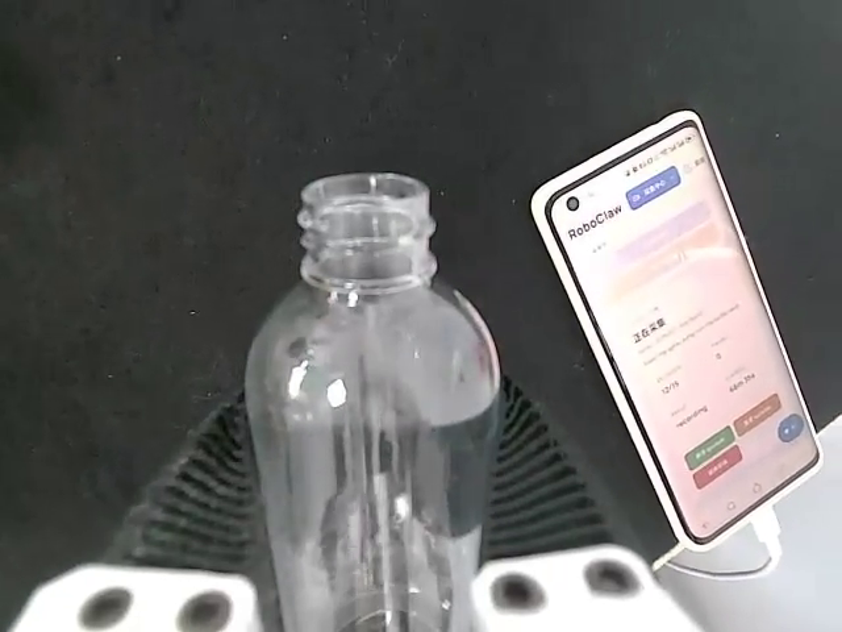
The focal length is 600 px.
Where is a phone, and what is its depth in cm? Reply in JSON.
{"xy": [638, 224], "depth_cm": 21.4}
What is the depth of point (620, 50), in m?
0.213
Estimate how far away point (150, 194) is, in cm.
18.3
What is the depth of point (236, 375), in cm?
19.3
